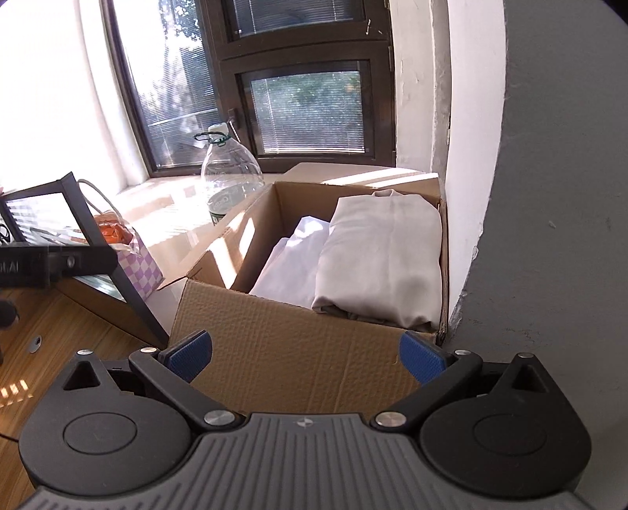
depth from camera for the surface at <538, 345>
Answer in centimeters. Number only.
19.7
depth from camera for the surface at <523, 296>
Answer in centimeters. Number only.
17.7
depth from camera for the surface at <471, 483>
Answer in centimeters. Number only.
3.3
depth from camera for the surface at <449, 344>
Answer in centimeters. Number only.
23.7
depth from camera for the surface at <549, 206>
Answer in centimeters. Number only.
12.6
